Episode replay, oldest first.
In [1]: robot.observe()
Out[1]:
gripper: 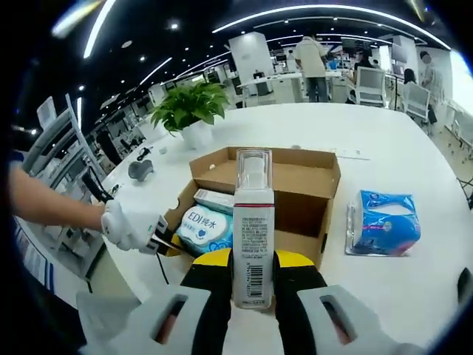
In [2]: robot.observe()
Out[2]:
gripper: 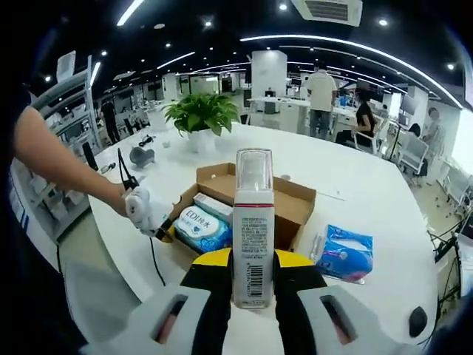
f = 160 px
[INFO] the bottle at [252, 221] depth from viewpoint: 9.8 cm
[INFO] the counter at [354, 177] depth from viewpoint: 58.1 cm
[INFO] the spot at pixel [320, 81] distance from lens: 196.3 cm
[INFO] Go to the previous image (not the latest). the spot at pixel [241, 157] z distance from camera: 11.1 cm
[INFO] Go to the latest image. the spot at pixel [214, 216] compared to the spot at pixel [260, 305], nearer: The spot at pixel [260, 305]
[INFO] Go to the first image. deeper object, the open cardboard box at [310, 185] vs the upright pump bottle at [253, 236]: The open cardboard box
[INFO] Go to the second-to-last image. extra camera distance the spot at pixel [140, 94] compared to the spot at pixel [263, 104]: 95.6 cm
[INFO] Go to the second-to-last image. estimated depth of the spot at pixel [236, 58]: 408.6 cm
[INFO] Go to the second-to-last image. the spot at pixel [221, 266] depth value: 7.8 cm
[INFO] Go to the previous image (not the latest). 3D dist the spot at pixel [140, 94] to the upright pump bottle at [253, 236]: 716.3 cm
